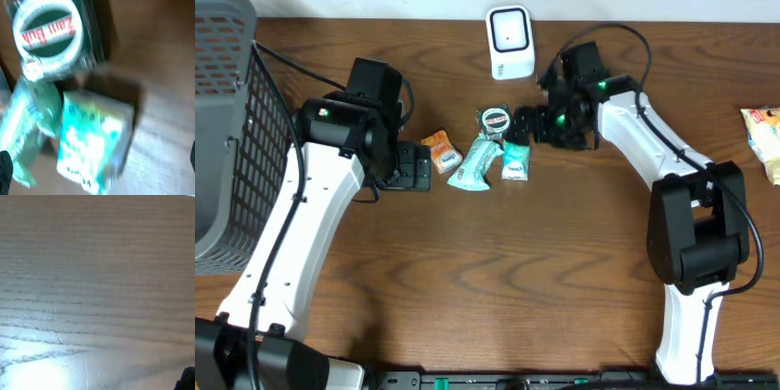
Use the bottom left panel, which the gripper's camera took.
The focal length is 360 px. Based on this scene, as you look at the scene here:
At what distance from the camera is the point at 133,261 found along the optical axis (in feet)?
0.937

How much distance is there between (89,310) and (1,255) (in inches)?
3.21

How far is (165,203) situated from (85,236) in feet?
0.203

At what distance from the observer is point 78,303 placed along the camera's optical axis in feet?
0.939

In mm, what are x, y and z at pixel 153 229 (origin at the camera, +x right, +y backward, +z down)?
(39, -281, -47)

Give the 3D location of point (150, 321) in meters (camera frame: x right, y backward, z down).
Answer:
(0.039, -0.305, 0.022)

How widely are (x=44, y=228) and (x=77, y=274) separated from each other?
0.044 m

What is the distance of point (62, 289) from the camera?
0.279 metres

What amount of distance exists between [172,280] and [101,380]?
99mm

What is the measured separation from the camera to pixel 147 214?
0.905 feet

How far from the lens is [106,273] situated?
284 millimetres

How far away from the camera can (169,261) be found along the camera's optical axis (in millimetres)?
292

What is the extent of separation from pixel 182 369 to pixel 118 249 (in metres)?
0.117

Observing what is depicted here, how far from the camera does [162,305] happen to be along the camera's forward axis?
303 millimetres

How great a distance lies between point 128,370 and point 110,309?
0.057m

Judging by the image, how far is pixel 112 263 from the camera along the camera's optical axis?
282 millimetres

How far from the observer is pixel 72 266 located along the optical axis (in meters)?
0.275

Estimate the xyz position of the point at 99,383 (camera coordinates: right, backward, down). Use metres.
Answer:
(0.000, -0.314, 0.075)
